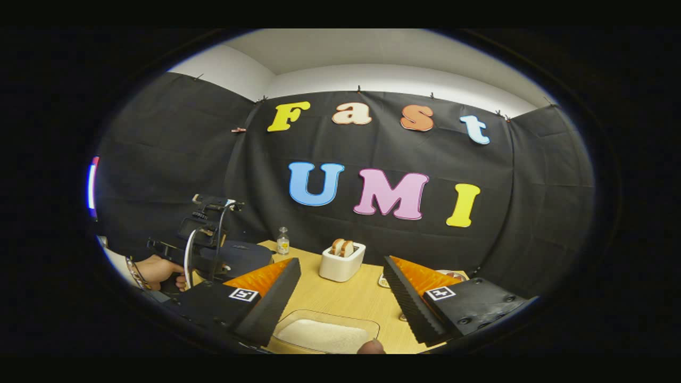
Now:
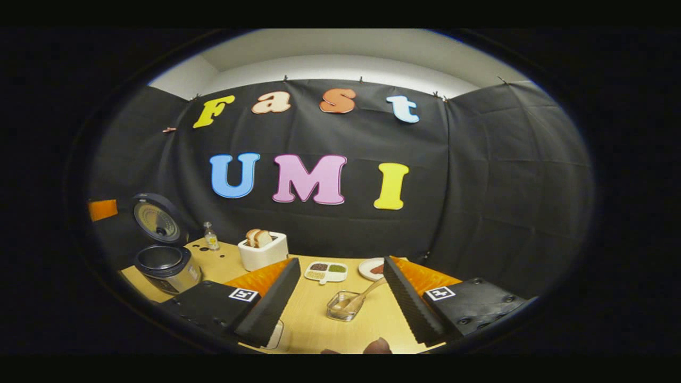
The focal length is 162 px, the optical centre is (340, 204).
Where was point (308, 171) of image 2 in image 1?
[392, 187]
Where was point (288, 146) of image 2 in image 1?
[373, 160]
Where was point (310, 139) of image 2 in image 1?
[395, 155]
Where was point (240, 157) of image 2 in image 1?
[323, 167]
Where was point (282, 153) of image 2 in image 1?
[368, 167]
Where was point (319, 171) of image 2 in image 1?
[402, 187]
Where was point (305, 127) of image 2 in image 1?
[388, 142]
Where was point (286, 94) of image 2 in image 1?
[365, 107]
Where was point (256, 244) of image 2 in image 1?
[342, 254]
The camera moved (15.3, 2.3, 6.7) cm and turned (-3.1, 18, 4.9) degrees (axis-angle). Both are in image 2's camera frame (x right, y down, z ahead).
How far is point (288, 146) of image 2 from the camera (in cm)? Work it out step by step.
Match in image 1: (373, 160)
Lens distortion: too large to triangulate
Estimated depth ≈ 69.9 cm
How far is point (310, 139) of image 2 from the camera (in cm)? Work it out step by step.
Match in image 1: (395, 155)
Lens distortion: too large to triangulate
Estimated depth ≈ 69.5 cm
